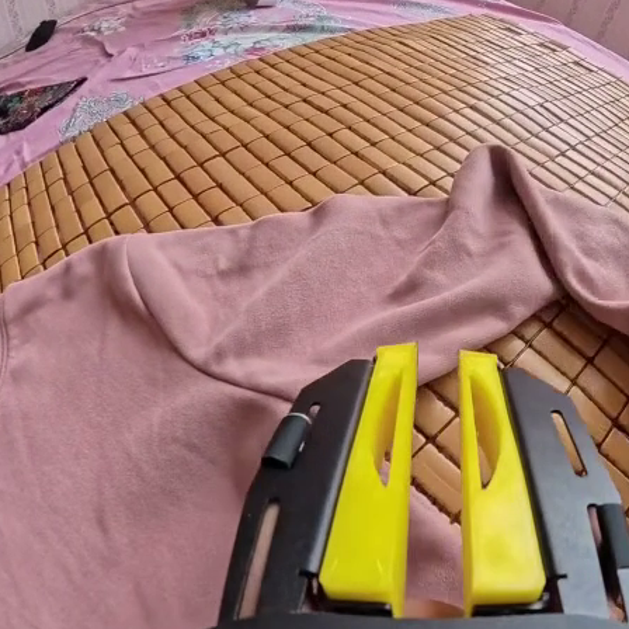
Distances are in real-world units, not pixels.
1. What's the spatial distance between point (528,541) and point (202,486)?
0.175 metres
2. Work out how far point (480,336) is from point (535,316).
0.056 metres
3. Is point (257,280) less than 0.3 metres away from where the picture was taken? True or false?
true
4. Give me the depth of point (440,441).
0.198 metres
5. camera to point (535,316) distance pls
0.241 metres
